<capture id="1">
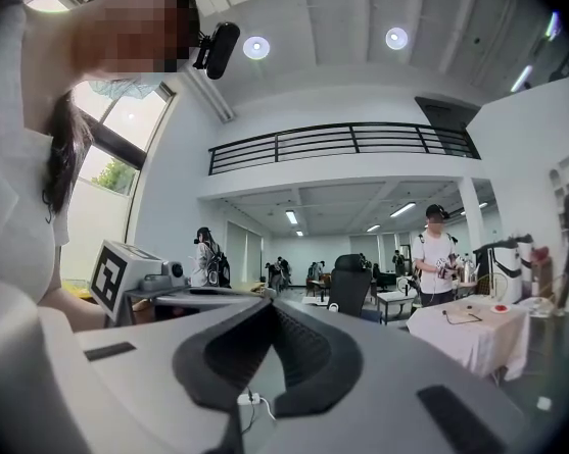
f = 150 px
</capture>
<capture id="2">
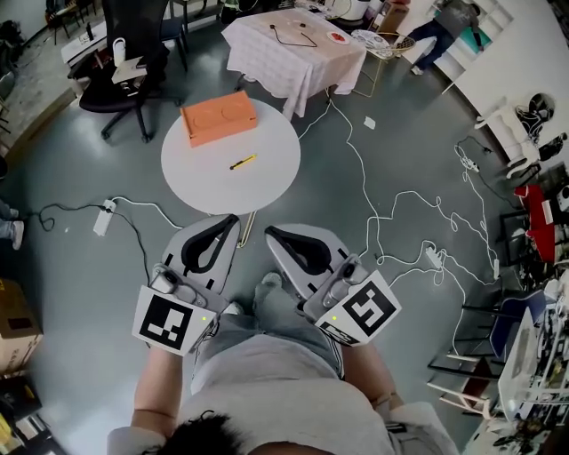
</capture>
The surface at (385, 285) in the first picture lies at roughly 3.87 m from the camera.
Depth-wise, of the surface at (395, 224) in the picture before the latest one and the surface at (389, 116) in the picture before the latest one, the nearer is the surface at (389, 116) in the picture before the latest one.
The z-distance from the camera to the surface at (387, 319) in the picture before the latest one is 1.78 m.
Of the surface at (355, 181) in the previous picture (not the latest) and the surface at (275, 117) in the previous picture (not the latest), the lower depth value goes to the surface at (355, 181) in the previous picture (not the latest).
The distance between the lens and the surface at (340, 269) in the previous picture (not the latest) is 1.56 m.
